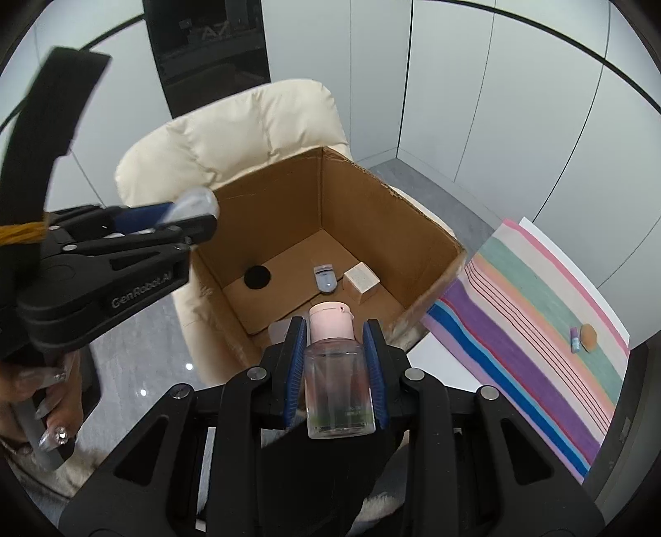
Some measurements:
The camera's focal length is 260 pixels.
Suppose the cream padded chair located at x=247, y=120 and the pink cap located at x=331, y=322 were aligned directly in front of the lens, one behind the other. Which would be hidden, the pink cap located at x=331, y=322 or the cream padded chair located at x=247, y=120?
A. the cream padded chair B. the pink cap
A. the cream padded chair
Does nudging the cream padded chair located at x=247, y=120 toward the right edge of the picture mean closing in on the small white cube located at x=361, y=282 sideways?
A. no B. yes
B. yes
A crop window is centered on the small white cube located at x=361, y=282. To re-center it on the cream padded chair located at x=247, y=120, which way should it slide, left or right?
A. right B. left
B. left
